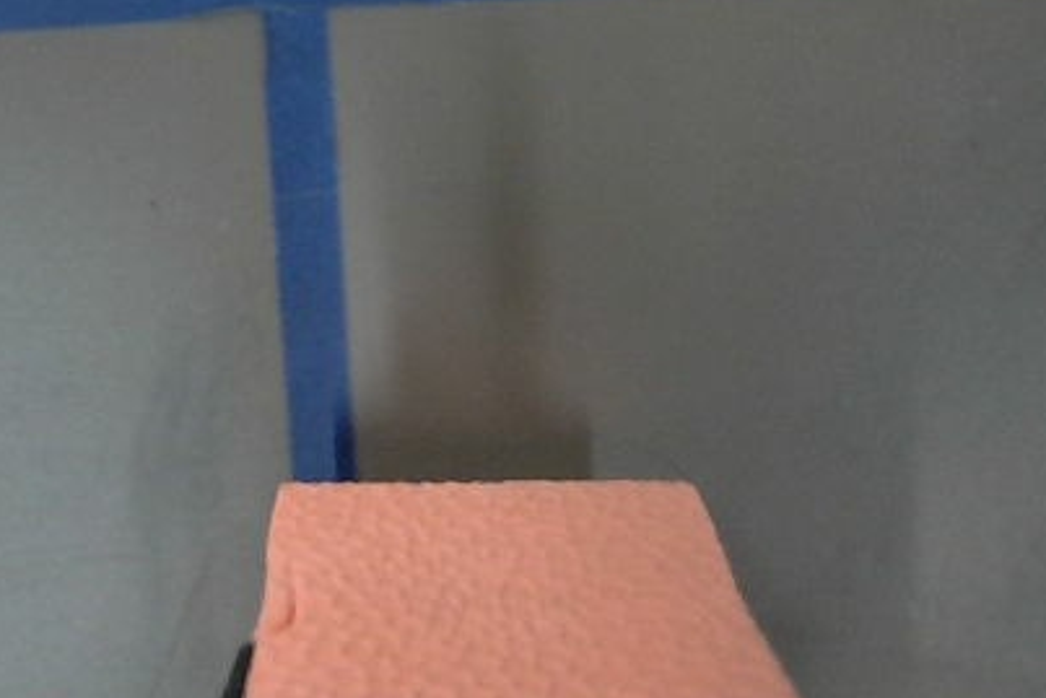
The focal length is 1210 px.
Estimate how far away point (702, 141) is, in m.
0.177
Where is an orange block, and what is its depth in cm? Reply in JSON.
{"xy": [517, 688], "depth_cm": 12.7}
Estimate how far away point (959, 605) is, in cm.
19.0
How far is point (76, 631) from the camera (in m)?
0.192
